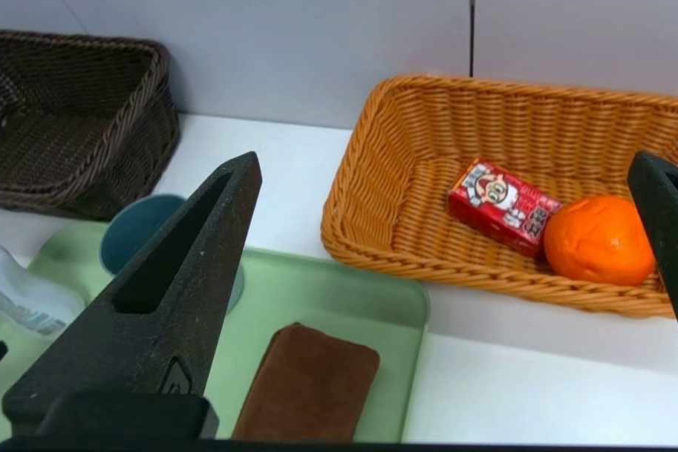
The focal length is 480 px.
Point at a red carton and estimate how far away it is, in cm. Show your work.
Pixel: (497, 204)
Edge pixels: (487, 234), (518, 178)
Span in pixels = sqrt((518 - 487)^2 + (234 - 178)^2) = 64 px
Actual span: about 5.6 cm
Distance = focal length * actual span / span in pixels = 480 * 5.6 / 64 = 42.0 cm
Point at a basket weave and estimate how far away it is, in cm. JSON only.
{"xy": [52, 126], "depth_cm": 56.9}
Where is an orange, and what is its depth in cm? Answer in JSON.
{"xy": [596, 245], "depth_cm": 33.3}
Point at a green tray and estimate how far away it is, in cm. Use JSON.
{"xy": [369, 308], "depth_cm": 40.6}
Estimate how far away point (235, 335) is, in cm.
40.3
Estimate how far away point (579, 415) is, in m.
0.345
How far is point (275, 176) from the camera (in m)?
0.505
